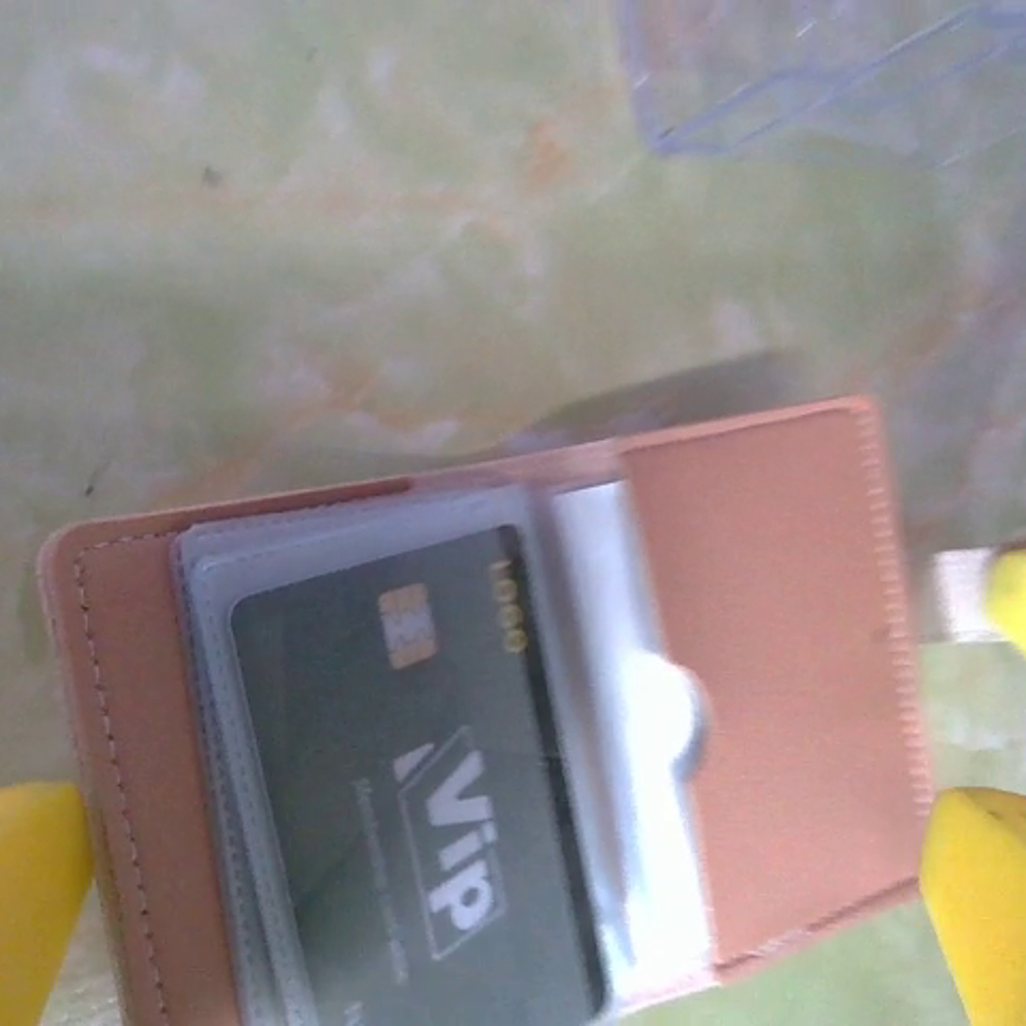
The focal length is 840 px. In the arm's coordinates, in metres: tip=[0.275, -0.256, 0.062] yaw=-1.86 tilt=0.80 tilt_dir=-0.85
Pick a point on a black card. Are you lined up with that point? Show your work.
Black card: at (430, 813)
Where the gripper would land if lowered straight down: (421, 747)
Error right in the picture ≈ 0.003 m
Error up in the picture ≈ -0.009 m
Picture right, in the arm's axes = (cos(yaw), sin(yaw)) = (cos(-1.86), sin(-1.86)) = (-0.285, -0.958)
Picture up, in the arm's axes = (-sin(yaw), cos(yaw)) = (0.958, -0.285)
Move = error right × picture right + error up × picture up = 0.003 × (-0.285, -0.958) + (-0.009) × (0.958, -0.285) = (-0.009, 0.000) m
Goal = tip + move = (0.275, -0.256) + (-0.009, 0.000) = (0.266, -0.256) m
Distance to move = √((-0.009)² + 0.000²) = 0.009 m
Lined up (within 0.02 m)? 0.009 < 0.02, so yes
